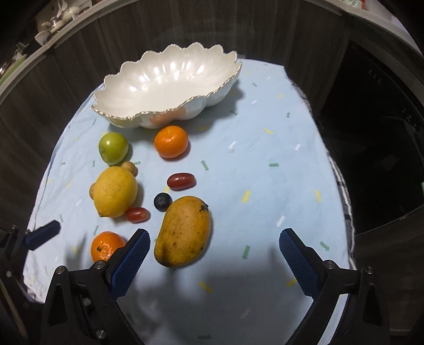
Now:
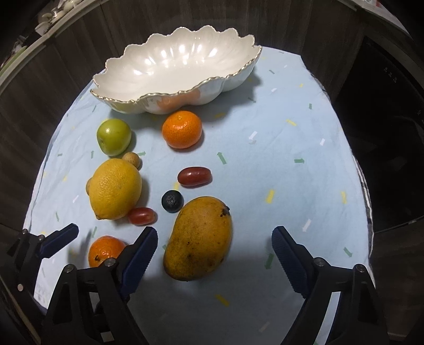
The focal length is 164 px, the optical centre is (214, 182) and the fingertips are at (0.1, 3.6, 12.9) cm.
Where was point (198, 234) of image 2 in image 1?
[181, 225]
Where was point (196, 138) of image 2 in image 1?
[183, 148]
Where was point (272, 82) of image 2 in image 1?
[253, 95]
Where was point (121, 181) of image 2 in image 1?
[120, 184]
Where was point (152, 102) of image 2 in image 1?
[145, 119]
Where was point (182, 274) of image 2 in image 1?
[168, 260]
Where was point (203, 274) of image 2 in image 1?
[186, 260]
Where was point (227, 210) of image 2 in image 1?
[206, 207]
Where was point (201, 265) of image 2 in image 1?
[184, 252]
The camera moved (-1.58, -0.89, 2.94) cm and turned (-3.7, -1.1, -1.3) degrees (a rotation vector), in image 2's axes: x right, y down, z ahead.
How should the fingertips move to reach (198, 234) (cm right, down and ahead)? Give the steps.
Match in image 1: (181, 225)
Lens distortion: small
Corrected for the turn = (181, 225) rotated by (3.7, 1.1, 1.3) degrees = (184, 213)
Disparity in y = 213 − 234 = -21 px
Pixels from centre = 213 − 182 = 31 px
Depth = (focal length × move down − pixels from centre × move ahead) / disparity = (164 × (-0.89) − 31 × 2.94) / (-21) = (-145.96 − 91.14) / (-21) = -237.1 / (-21) = 11.3 cm
Right of the camera = (x − centre x) × depth / focal length = (198 − 214) × 11.3 / 164 = -1.1 cm
Down from the camera = (y − centre y) × depth / focal length = (234 − 182) × 11.3 / 164 = 3.6 cm
Offset = (right, down, depth) − fingertips = (-1.1, 3.6, 11.3) − (0.1, 3.6, 12.9) = (-1.2, 0.0, -1.6) cm
Between the fingers? yes
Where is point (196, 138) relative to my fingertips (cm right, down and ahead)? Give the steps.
Match in image 1: (183, 148)
Lens distortion: small
Corrected for the turn = (183, 148) rotated by (3.7, 1.1, 1.3) degrees = (187, 136)
Disparity in x = 187 − 196 = -9 px, too small to triangulate
Depth ≈ 17.2 cm
Right of the camera ≈ -2.0 cm
Down from the camera ≈ -4.8 cm
Offset = (right, down, depth) − fingertips = (-2.0, -4.8, 17.2) − (0.1, 3.6, 12.9) = (-2.1, -8.4, 4.3) cm
Between the fingers? no
